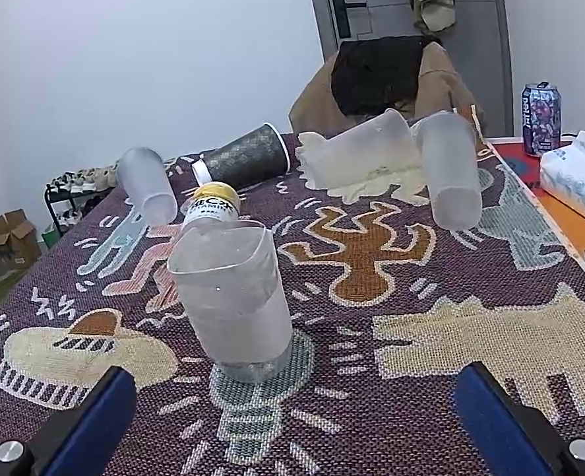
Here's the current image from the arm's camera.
**Question:** Tell me how far into the scene the surface at 457,14 sits, measured from the camera. Reply in plain English.
**Answer:** The estimated depth of the surface at 457,14 from the camera is 1564 mm.

**Question:** How much distance separates the camera from the surface at 45,289? Reply in plain English.
**Answer:** The surface at 45,289 sits 451 mm from the camera.

**Question:** Range to the surface at 341,325? Reply in plain English.
**Answer:** The surface at 341,325 lies at roughly 318 mm from the camera.

**Question:** Please tell me the depth of the surface at 57,119 as seen from the camera. Reply in plain English.
**Answer:** Seen from the camera, the surface at 57,119 lies at a depth of 2028 mm.

**Question:** Between the surface at 209,135 and the surface at 321,210, how far is it? Reply in plain English.
**Answer:** A straight line from the surface at 321,210 to the surface at 209,135 would be 1653 mm long.

**Question:** Please compute the straight-line distance between the surface at 341,325 and the surface at 45,289. Reply in plain English.
**Answer:** As the crow flies, the surface at 341,325 to the surface at 45,289 is 383 mm.

**Question:** Estimate the camera's range to the surface at 209,135. Reply in plain English.
**Answer:** From the viewpoint of this photo, the surface at 209,135 is 2018 mm away.

